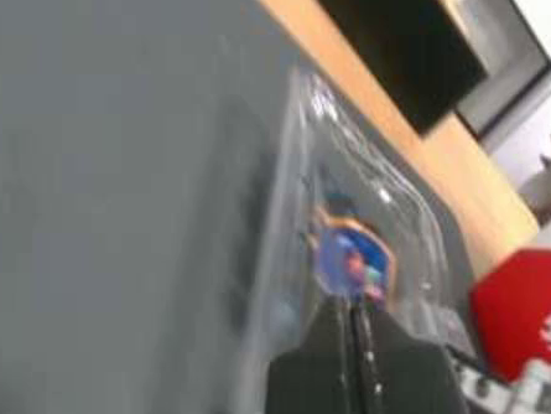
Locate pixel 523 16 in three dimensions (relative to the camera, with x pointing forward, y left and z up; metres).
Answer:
(2.923, -1.196, 0.682)

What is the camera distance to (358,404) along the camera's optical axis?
0.353 feet

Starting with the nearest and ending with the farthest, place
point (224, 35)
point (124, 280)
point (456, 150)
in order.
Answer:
1. point (124, 280)
2. point (224, 35)
3. point (456, 150)

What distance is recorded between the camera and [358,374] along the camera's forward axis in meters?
0.11

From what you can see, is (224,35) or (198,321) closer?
(198,321)

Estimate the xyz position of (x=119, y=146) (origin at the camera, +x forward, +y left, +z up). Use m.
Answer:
(0.238, 0.060, 0.017)

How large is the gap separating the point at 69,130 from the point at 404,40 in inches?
15.38

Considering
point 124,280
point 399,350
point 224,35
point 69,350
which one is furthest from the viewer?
point 224,35

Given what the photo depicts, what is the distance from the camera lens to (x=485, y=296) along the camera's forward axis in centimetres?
44.5

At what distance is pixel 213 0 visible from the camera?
0.37 m

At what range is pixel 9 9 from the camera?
22.9 cm

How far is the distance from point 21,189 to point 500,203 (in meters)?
0.64

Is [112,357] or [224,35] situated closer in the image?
[112,357]

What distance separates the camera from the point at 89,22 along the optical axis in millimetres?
264

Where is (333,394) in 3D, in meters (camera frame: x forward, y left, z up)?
(0.106, -0.011, -0.025)

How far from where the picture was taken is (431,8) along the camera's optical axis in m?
0.54

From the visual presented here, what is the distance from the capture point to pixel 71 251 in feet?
0.64

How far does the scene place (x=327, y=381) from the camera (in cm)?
10.9

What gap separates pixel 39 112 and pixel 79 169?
2.0 cm

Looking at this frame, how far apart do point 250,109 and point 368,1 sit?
0.794ft

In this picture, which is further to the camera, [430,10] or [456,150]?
[456,150]

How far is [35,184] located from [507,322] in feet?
1.11

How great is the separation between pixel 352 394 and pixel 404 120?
0.49 meters
